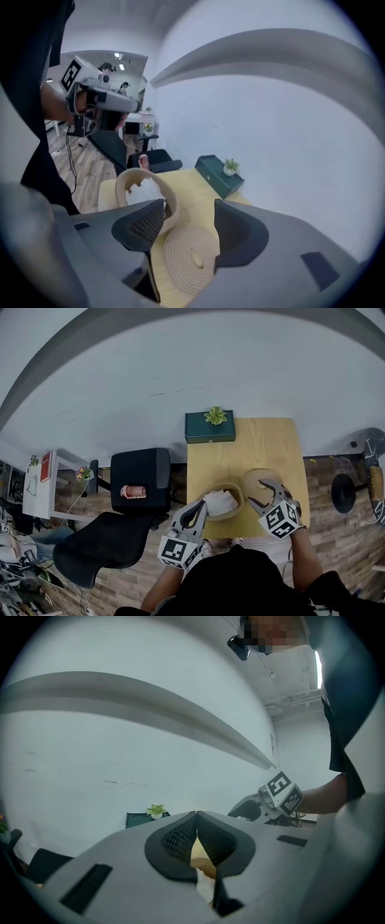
<question>Estimate how far from the lens pixel [197, 156] is.
A. 71.9 cm B. 49.9 cm</question>
<answer>A. 71.9 cm</answer>
<question>Who is nearer to the camera, pixel [153, 177] or pixel [165, 158]?
A. pixel [165, 158] B. pixel [153, 177]</question>
<answer>B. pixel [153, 177]</answer>
<question>i need the depth for pixel [271, 141]
A. 67.7 cm B. 31.6 cm C. 46.3 cm D. 99.1 cm</question>
<answer>B. 31.6 cm</answer>
<question>the depth at pixel [143, 187]?
A. 25.9 cm B. 46.0 cm C. 14.6 cm D. 8.2 cm</question>
<answer>A. 25.9 cm</answer>
